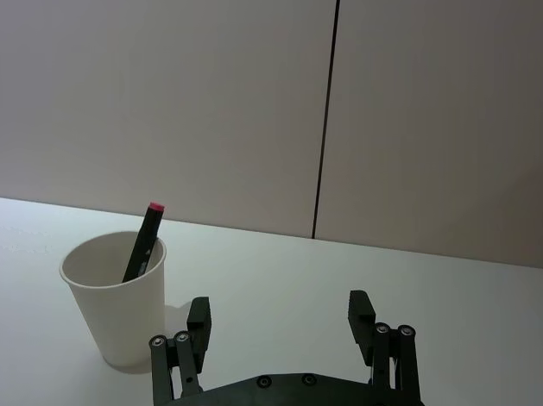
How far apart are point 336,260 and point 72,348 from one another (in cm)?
35.5

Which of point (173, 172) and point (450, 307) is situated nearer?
point (450, 307)

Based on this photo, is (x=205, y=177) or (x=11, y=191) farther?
(x=11, y=191)

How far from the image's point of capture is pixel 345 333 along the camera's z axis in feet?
1.30

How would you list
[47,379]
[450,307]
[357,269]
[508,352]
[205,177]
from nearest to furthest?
[47,379] → [508,352] → [450,307] → [357,269] → [205,177]

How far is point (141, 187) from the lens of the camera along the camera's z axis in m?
0.57

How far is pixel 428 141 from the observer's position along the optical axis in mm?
455

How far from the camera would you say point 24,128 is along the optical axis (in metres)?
0.56

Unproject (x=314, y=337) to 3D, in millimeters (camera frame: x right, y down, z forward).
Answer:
(49, 155, 389)

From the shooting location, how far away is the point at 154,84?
48.6cm

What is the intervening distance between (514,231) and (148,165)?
566mm

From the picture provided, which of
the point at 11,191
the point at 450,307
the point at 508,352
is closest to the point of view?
the point at 508,352

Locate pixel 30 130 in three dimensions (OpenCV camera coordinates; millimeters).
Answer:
(-397, -119, 554)

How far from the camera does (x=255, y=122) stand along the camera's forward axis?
48.9cm

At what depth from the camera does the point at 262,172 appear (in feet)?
1.72

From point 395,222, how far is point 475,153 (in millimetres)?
145

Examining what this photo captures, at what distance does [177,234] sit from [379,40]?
406mm

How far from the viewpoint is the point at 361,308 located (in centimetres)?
15.2

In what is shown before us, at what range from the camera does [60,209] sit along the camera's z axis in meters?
0.60

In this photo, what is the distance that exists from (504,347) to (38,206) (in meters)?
0.75

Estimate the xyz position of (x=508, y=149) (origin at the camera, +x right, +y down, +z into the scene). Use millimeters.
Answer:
(307, -69, 437)

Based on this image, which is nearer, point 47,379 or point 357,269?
point 47,379

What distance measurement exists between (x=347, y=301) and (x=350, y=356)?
0.09 metres
